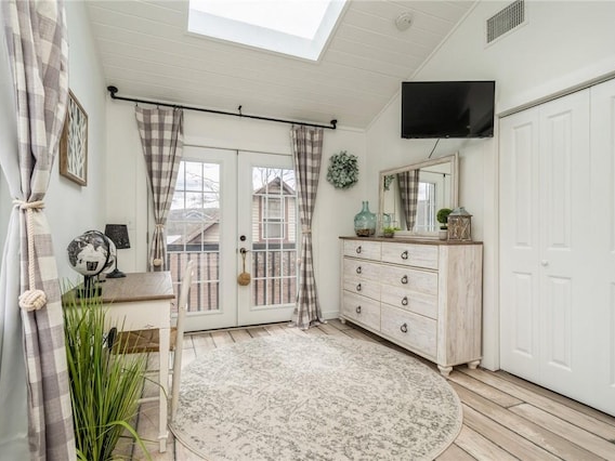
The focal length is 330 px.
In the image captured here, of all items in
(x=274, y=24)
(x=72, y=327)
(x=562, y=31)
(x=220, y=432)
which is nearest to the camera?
(x=72, y=327)

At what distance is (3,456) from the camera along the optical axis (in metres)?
0.89

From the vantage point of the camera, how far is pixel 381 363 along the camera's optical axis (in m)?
2.56

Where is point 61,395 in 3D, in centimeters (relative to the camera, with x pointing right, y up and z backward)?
(-74, -50, -97)

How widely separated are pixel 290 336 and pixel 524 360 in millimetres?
1912

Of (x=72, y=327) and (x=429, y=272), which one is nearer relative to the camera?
(x=72, y=327)

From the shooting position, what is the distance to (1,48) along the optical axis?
93cm

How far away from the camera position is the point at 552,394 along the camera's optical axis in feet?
7.02

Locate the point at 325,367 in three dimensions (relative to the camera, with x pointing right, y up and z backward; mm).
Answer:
(133, -1036, -2473)

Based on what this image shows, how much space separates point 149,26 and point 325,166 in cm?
209

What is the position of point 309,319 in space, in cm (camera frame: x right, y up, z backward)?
(2, -97, -354)

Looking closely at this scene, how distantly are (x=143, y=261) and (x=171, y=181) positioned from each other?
0.80m

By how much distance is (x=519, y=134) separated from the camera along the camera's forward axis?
2.37m

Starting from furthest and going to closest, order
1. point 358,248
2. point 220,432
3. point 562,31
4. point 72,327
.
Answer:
point 358,248 → point 562,31 → point 220,432 → point 72,327

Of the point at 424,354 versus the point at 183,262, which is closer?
the point at 424,354

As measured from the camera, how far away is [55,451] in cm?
97

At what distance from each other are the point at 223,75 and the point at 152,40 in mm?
616

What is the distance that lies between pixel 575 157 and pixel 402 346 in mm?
1841

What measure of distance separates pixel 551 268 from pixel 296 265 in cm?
232

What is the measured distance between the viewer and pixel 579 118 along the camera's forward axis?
79.8 inches

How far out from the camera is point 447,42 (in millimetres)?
2854

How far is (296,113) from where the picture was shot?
3.54m

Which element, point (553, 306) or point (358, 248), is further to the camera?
point (358, 248)
